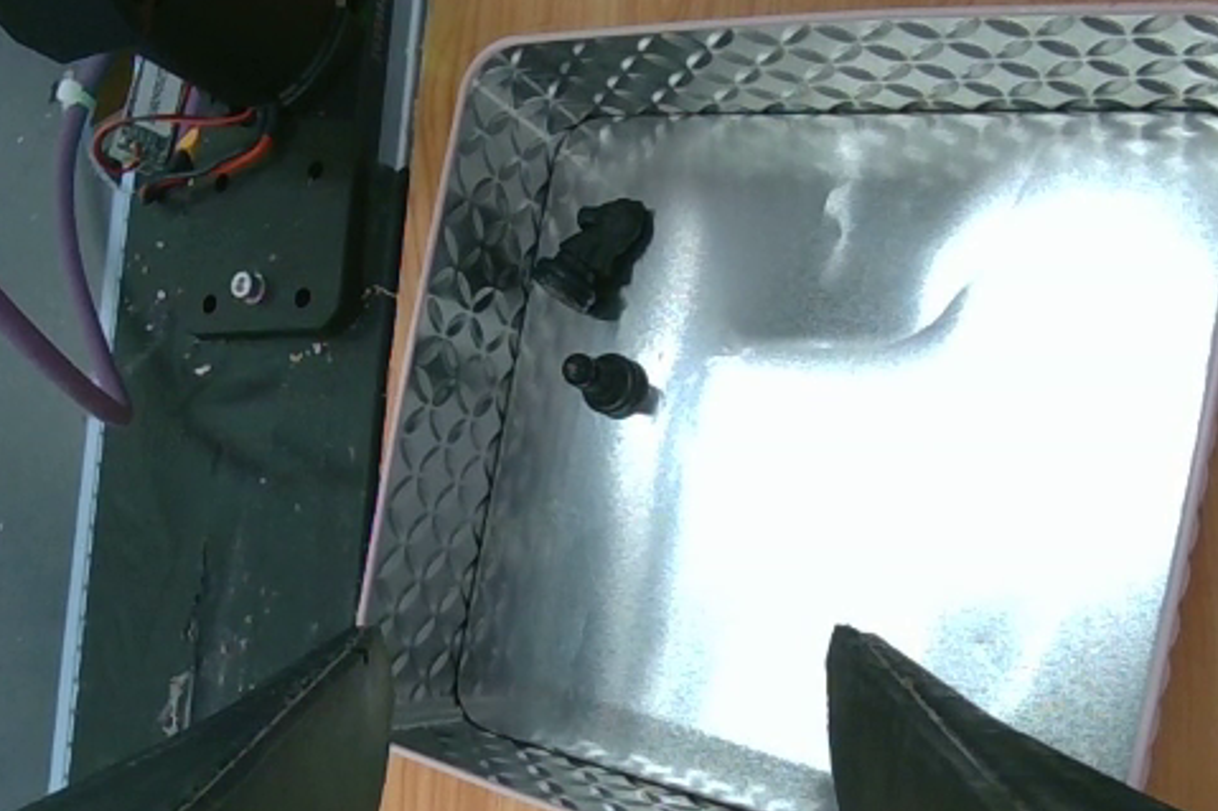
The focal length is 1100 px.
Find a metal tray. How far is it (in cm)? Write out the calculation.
Position in the image: (944, 189)
Edge pixels: (416, 339), (1199, 482)
Size in pixels = √((1199 - 416)² + (482 - 339)²) = 796 px
Physical size ≈ 17.9 cm
Depth = focal length · physical size / size in pixels = 1100 · 17.9 / 796 = 24.7 cm
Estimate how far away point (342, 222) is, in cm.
32.7
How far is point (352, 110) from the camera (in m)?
0.329
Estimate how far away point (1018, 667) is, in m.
0.237
